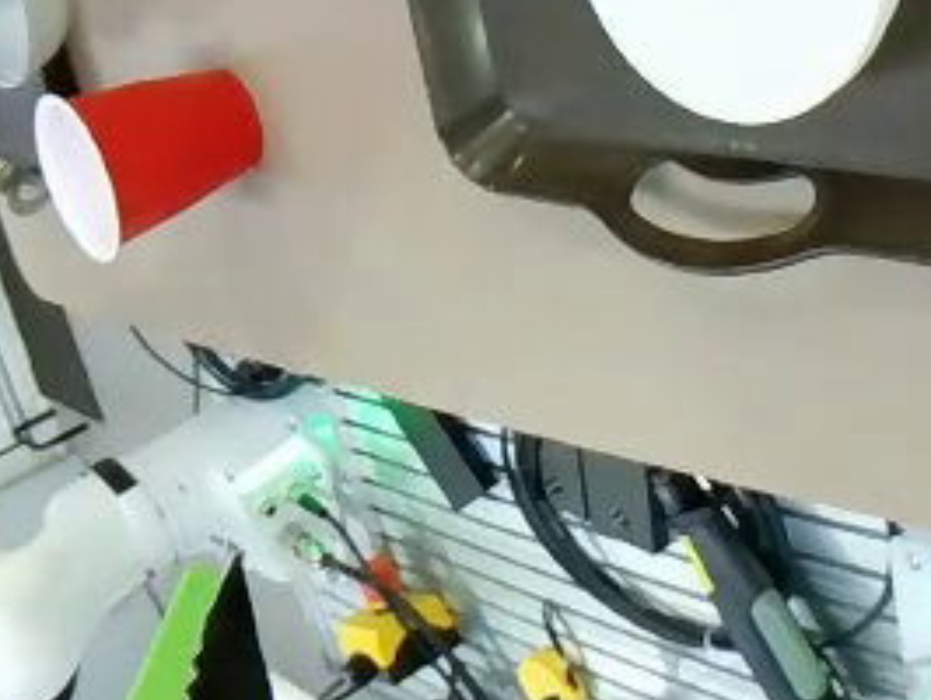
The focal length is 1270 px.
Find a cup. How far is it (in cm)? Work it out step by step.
Position in the image: (131, 155)
Edges: (140, 81), (162, 223)
Size in pixels = sqrt((162 - 140)**2 + (223 - 81)**2) = 144 px
Actual size ~ 8.1 cm
Distance = focal length * actual size / size in pixels = 1270 * 8.1 / 144 = 71.4 cm
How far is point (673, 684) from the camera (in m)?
0.903
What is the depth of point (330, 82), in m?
0.645
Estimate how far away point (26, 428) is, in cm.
482.1
